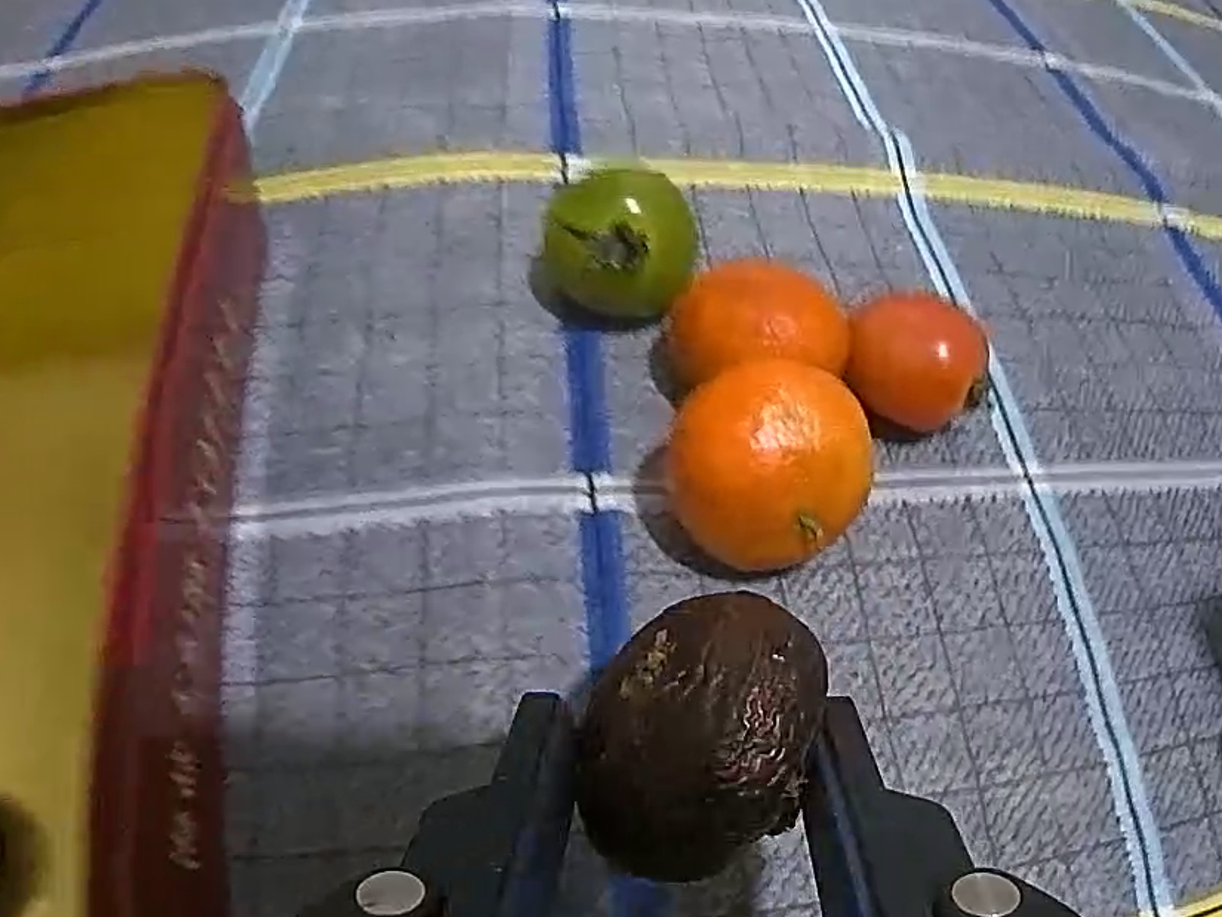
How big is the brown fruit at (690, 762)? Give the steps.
Actual span ≈ 3.9 cm
Edge pixels: (662, 880), (733, 591)
Span in pixels = sqrt((733 - 662)^2 + (880 - 591)^2) = 298 px
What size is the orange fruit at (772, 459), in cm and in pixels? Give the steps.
Actual span ≈ 4.0 cm
Edge pixels: (677, 521), (858, 404)
Span in pixels = sqrt((858 - 677)^2 + (521 - 404)^2) = 216 px
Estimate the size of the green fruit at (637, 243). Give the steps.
Actual span ≈ 3.5 cm
Edge pixels: (542, 243), (696, 243)
Span in pixels = 696 - 542 = 154 px
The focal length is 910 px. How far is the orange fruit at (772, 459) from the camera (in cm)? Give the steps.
Distance = focal length * actual span / span in pixels = 910 * 4.0 / 216 = 16.9 cm
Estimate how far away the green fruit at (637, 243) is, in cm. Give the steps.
Distance = focal length * actual span / span in pixels = 910 * 3.5 / 154 = 20.7 cm
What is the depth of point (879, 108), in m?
0.293
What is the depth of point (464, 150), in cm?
25.0
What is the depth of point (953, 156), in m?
0.283
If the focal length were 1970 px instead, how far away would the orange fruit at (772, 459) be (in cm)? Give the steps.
Distance = focal length * actual span / span in pixels = 1970 * 4.0 / 216 = 36.5 cm
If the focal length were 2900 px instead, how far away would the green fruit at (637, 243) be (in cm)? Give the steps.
Distance = focal length * actual span / span in pixels = 2900 * 3.5 / 154 = 65.9 cm
